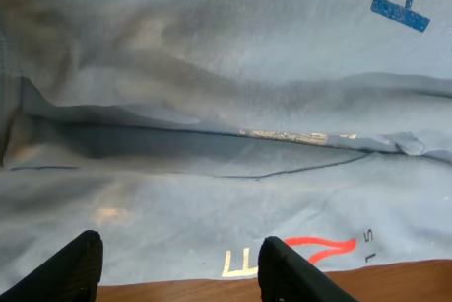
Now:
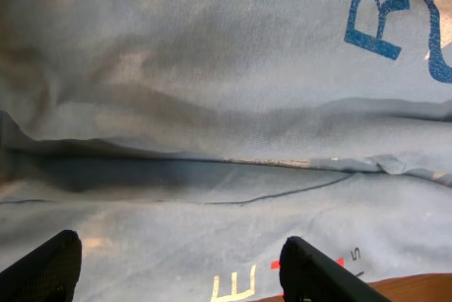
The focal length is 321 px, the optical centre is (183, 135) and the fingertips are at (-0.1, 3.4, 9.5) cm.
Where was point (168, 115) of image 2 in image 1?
[188, 84]
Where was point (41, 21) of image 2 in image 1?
out of view
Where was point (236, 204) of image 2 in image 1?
[252, 179]
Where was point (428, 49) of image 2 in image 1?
out of view
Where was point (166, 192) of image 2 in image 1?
[183, 164]
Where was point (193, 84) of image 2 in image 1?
[214, 52]
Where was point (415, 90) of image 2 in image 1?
[441, 65]
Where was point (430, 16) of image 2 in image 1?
out of view
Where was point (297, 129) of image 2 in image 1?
[317, 102]
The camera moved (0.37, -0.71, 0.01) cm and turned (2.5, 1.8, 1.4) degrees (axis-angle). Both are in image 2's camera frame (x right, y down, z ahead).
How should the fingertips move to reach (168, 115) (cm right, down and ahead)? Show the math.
Match in image 1: (188, 84)
Lens distortion: small
Without the rotation = (188, 84) rotated by (-2.5, -1.8, -1.4) degrees = (177, 98)
Shift in y = 98 - 115 = -17 px
Pixels from centre = 98 - 135 = -37 px
Depth = (focal length * move down - pixels from centre * move ahead) / shift = (321 * (-0.71) - (-37) * 0.01) / (-17) = (-227.91 - (-0.37)) / (-17) = -227.54 / (-17) = 13.4 cm
Right of the camera = (x - centre x) * depth / focal length = (168 - 183) * 13.4 / 321 = -0.6 cm
Down from the camera = (y - centre y) * depth / focal length = (115 - 135) * 13.4 / 321 = -0.8 cm
From the fingertips = (right, down, depth) - fingertips = (-0.6, -0.8, 13.4) - (-0.1, 3.4, 9.5) = (-0.5, -4.2, 3.9) cm
Between the fingers? no
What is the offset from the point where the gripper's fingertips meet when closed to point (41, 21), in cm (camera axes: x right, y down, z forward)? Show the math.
Match in image 1: out of view, so can't triangulate
Estimated depth ≈ 12.4 cm
Right of the camera = (x - centre x) * depth / focal length = (41 - 183) * 12.4 / 321 = -5.5 cm
Down from the camera = (y - centre y) * depth / focal length = (21 - 135) * 12.4 / 321 = -4.4 cm
From the fingertips = (right, down, depth) - fingertips = (-5.5, -4.4, 12.4) - (-0.1, 3.4, 9.5) = (-5.4, -7.8, 2.9) cm
Between the fingers? no
